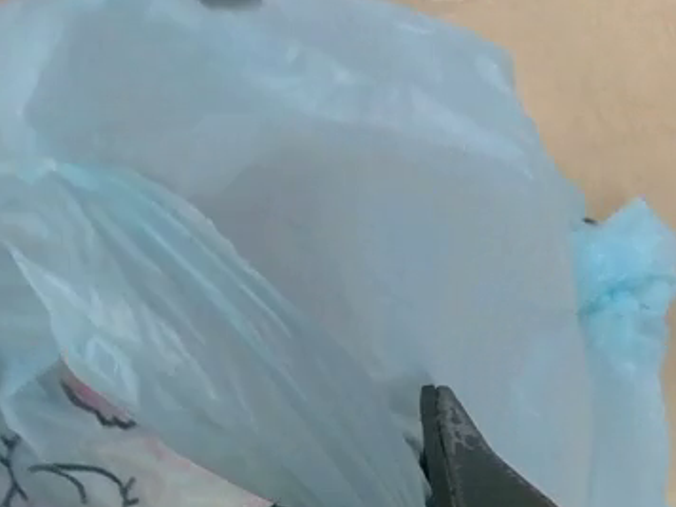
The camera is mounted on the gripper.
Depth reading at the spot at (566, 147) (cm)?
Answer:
The spot at (566, 147) appears at a camera distance of 39.0 cm.
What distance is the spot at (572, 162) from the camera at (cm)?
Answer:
Looking through the camera, the spot at (572, 162) is about 38.9 cm away.
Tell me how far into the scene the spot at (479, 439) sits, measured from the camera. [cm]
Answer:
From the lens, the spot at (479, 439) is about 11.1 cm away.
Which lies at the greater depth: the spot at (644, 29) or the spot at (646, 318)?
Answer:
Between the spot at (644, 29) and the spot at (646, 318), the greater distance from the camera belongs to the spot at (644, 29).
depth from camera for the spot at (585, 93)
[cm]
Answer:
The camera depth at the spot at (585, 93) is 39.2 cm.
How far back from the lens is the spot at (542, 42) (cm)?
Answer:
Seen from the camera, the spot at (542, 42) lies at a depth of 40.2 cm.
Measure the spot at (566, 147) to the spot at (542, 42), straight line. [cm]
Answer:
The spot at (542, 42) lies at a distance from the spot at (566, 147) of about 5.5 cm.
